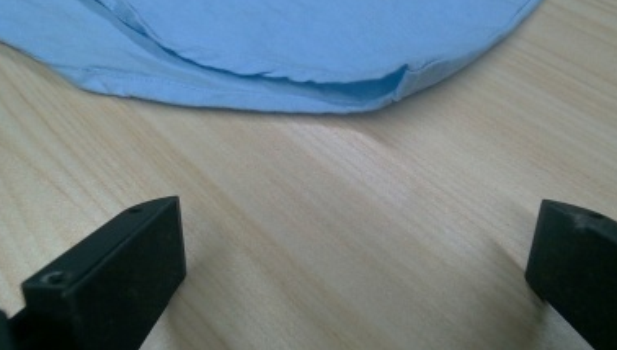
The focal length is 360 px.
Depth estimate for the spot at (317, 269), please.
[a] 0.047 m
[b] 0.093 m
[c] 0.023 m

b

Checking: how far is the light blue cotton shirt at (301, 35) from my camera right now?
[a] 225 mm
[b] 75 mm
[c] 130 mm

c

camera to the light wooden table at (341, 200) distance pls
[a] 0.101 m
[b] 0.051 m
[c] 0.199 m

a

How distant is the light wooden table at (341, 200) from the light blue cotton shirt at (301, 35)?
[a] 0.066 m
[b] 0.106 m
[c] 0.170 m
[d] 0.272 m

a

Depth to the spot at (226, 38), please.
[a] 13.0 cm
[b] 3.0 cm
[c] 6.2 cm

a

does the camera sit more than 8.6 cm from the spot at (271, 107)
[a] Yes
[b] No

a

